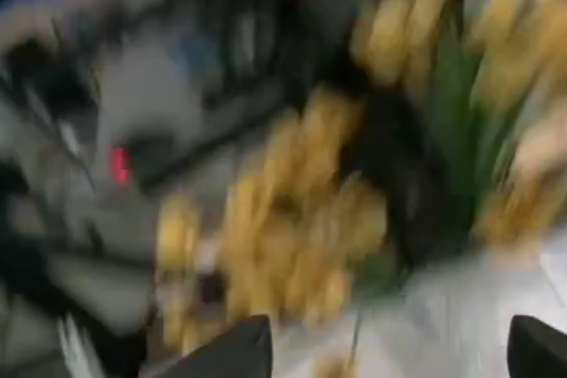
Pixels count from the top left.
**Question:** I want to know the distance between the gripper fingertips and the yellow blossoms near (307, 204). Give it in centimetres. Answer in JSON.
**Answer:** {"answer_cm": 16}

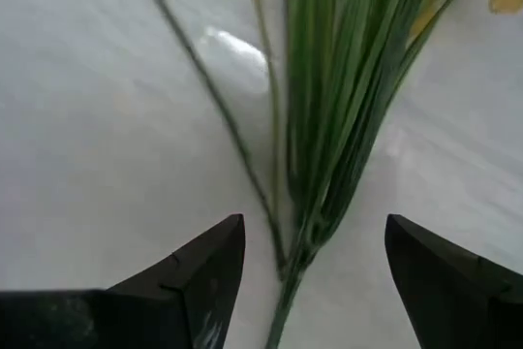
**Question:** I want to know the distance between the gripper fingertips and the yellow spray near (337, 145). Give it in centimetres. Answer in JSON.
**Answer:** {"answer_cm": 3}

